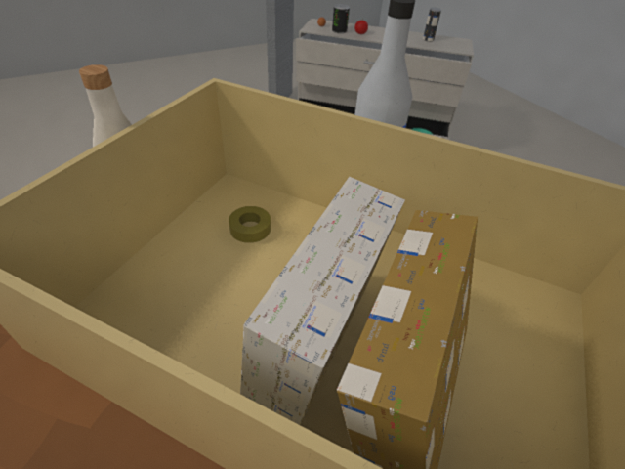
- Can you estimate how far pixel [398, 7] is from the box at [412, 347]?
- Approx. 39.4 centimeters.
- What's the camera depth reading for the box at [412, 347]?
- Approx. 26.9 centimeters.
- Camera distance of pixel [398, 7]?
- Approx. 45.5 centimeters.
